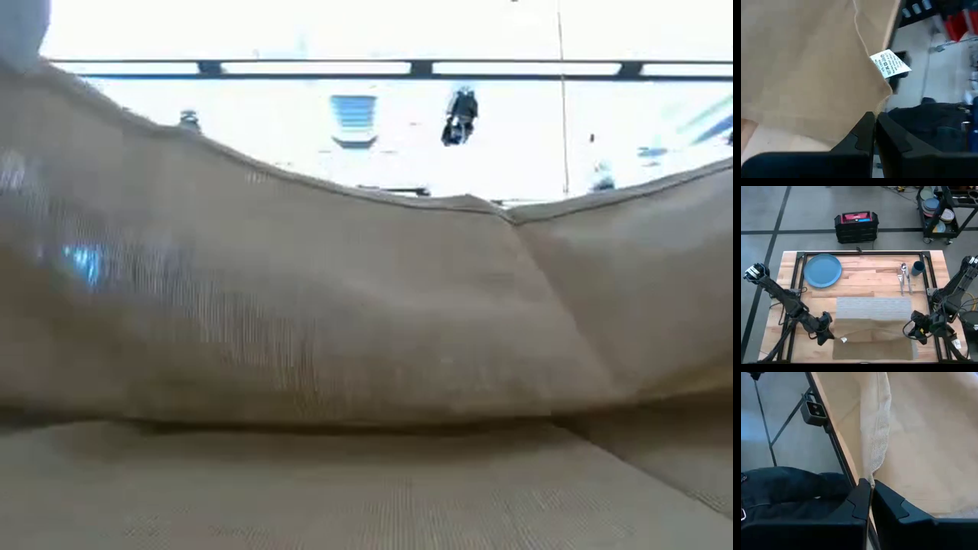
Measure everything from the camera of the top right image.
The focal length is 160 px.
(1) What's the depth to point (797,75) (centimetres)?
Solution: 20.2
(2) Tell me which of point (935,62) and point (972,70) is more distant from the lens.
Solution: point (972,70)
(3) Which is more close to camera, point (744,68) or point (835,80)?
Solution: point (744,68)
(4) what depth is point (777,117) at
Give it in centimetres.
Solution: 18.2
(5) distance camera point (764,147)
Give it in centimetres.
Solution: 17.0
(6) Let me check the distance from point (764,147) to point (777,117). Give it in centimetres.
Solution: 3.3
